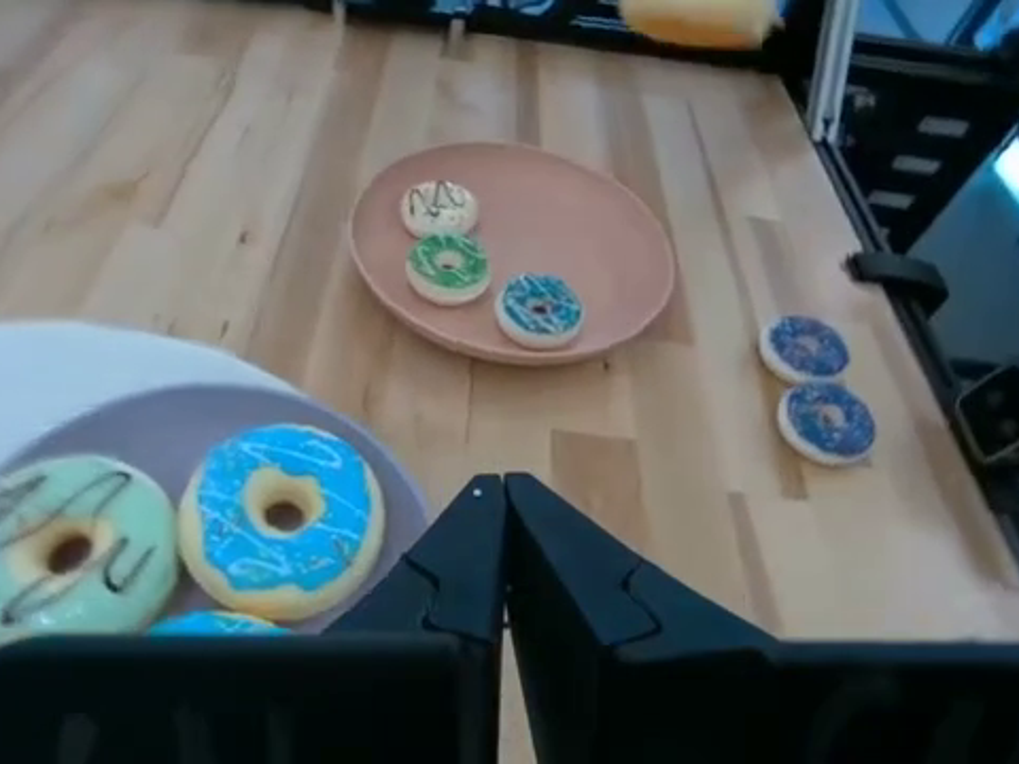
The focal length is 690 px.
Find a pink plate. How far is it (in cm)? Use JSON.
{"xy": [570, 226], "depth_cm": 45.5}
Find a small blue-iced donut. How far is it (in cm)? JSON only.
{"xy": [828, 431], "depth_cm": 35.8}
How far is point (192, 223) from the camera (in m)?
0.430
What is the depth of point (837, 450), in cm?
35.2
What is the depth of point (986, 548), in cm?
34.1
